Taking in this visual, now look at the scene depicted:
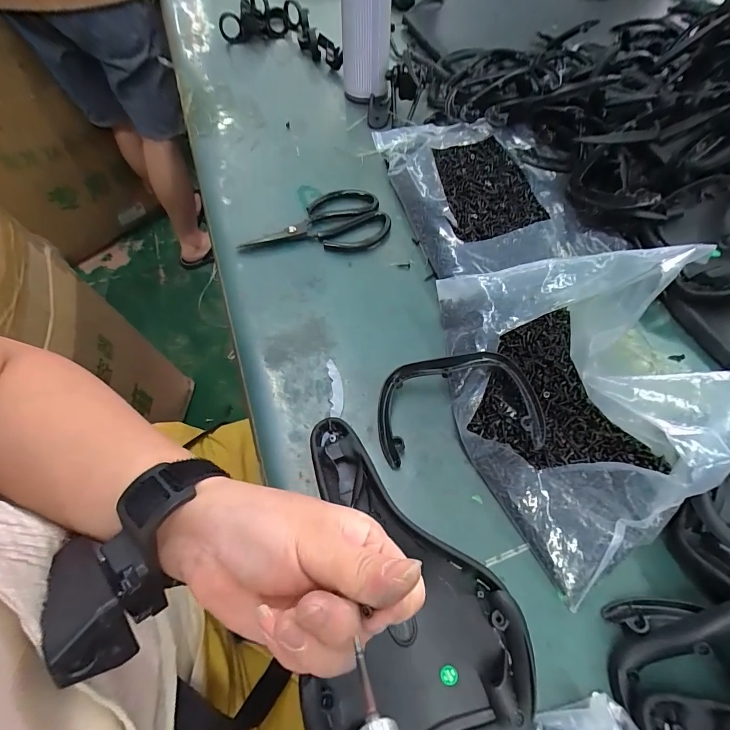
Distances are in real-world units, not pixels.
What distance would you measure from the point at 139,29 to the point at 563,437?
1.05 meters

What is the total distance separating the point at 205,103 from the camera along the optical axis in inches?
22.77

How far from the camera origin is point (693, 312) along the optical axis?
0.37 meters

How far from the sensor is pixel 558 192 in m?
0.43

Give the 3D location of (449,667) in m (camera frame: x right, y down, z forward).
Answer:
(0.052, 0.184, 0.228)

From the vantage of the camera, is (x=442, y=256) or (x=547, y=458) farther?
(x=442, y=256)

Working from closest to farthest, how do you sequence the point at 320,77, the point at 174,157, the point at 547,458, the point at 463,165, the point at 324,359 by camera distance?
the point at 547,458 < the point at 324,359 < the point at 463,165 < the point at 320,77 < the point at 174,157

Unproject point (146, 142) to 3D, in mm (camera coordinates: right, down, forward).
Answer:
(-601, -612, 1030)

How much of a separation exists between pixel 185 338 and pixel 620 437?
1.21m

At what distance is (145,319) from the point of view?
125.4 centimetres

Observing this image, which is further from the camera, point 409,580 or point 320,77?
point 320,77

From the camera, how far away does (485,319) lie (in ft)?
1.11

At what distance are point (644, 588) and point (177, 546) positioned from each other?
31.5 centimetres

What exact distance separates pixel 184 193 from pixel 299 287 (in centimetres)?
102.5

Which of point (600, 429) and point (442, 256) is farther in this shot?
point (442, 256)

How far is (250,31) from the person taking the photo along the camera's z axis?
2.156ft

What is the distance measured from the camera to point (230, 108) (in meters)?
0.58

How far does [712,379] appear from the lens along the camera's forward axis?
0.24 meters

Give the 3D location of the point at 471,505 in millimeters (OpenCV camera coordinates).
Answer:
(84, 111, 296)

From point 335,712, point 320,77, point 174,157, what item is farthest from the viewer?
point 174,157

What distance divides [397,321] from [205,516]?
0.865ft

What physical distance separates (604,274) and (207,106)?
600 mm

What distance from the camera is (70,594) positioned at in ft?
0.61
